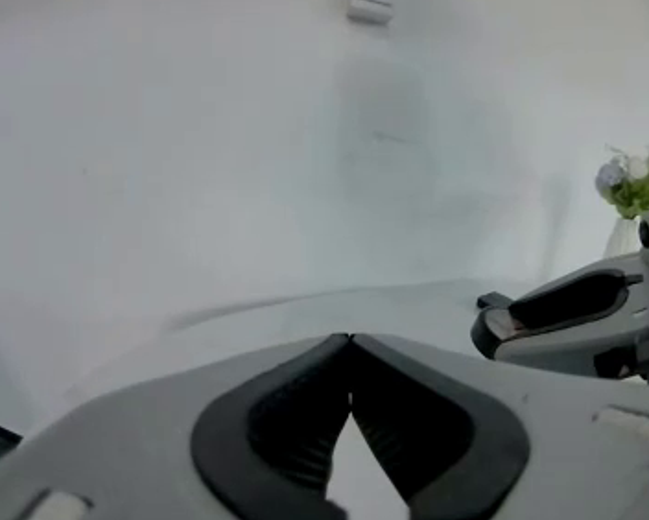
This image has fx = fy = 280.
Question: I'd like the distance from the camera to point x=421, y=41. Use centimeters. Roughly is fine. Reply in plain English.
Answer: The scene depth at point x=421, y=41 is 42 cm.

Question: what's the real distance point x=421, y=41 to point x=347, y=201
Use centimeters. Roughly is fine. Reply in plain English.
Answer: Point x=421, y=41 and point x=347, y=201 are 37 cm apart.

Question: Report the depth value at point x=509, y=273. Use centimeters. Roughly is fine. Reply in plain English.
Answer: The distance from the camera to point x=509, y=273 is 67 cm.

